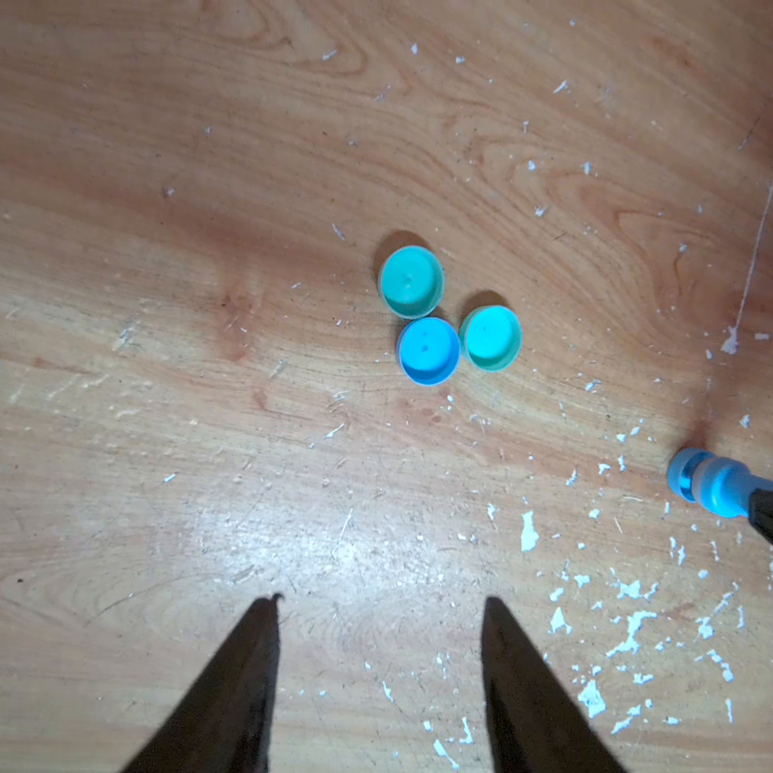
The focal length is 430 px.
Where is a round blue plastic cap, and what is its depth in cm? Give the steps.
Location: (429, 339)
Edges: (397, 351), (458, 351)
Apparent size = 458 - 397 = 61 px
Actual size: about 2.7 cm
Distance from the camera = focal length * actual size / apparent size = 430 * 2.7 / 61 = 19.0 cm
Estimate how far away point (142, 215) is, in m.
0.153
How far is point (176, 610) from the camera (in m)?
0.179
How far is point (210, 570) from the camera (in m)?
0.180
